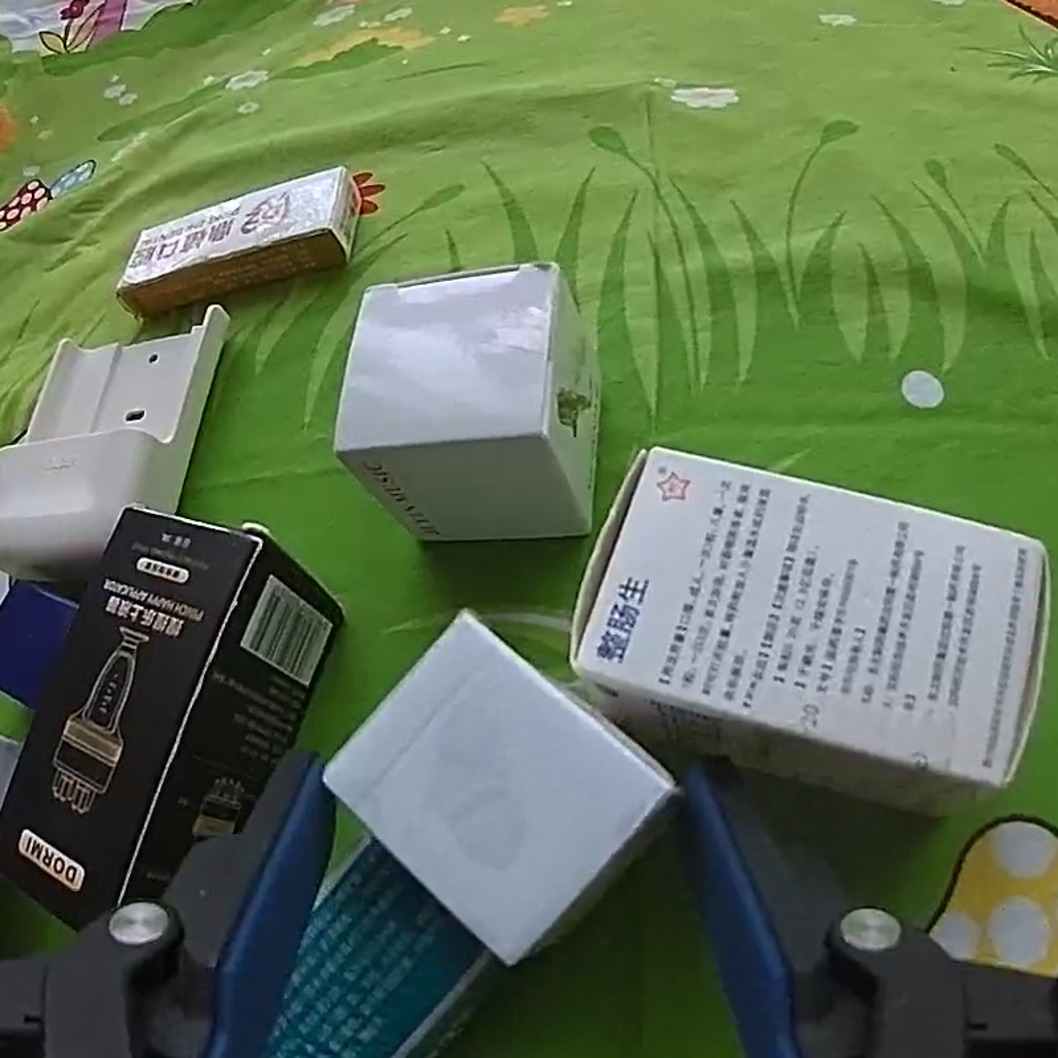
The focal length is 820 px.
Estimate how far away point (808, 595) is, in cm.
11.2
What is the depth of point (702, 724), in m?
0.117
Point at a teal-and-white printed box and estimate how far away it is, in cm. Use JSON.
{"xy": [360, 1013], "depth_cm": 11.4}
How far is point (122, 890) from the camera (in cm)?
12.3
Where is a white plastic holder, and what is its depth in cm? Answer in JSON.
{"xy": [85, 449], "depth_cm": 18.9}
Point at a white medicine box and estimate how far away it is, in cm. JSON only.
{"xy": [815, 621], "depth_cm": 11.0}
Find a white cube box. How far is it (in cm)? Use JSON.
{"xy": [462, 409], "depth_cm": 13.9}
